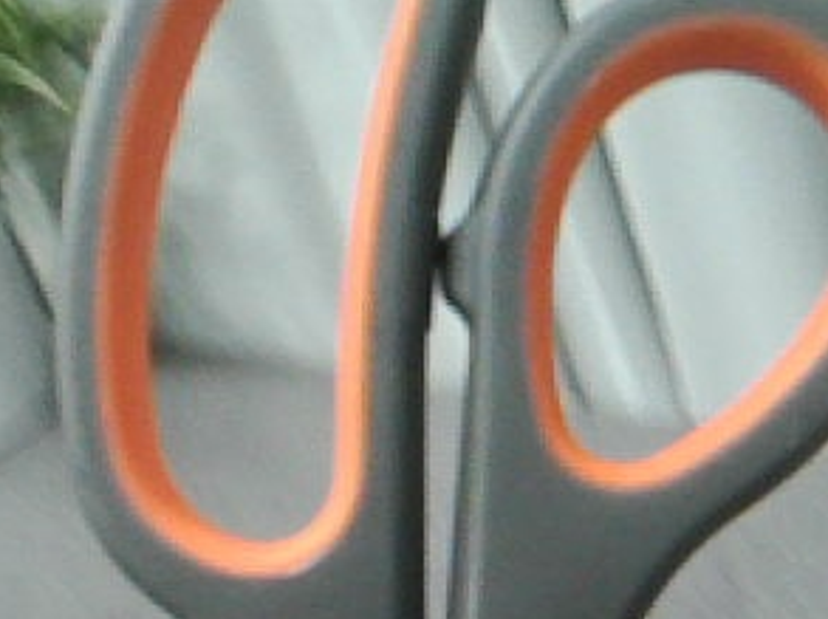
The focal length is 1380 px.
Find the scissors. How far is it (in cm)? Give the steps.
Position in the image: (572, 535)
Edges: (66, 232), (680, 563)
Apparent size = √((680 − 66)² + (563 − 232)²) = 698 px
Real size ≈ 6.0 cm
Depth = focal length × real size / apparent size = 1380 × 6.0 / 698 = 11.9 cm
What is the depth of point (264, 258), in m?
0.85
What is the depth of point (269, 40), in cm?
74.6
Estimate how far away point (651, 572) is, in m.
0.12
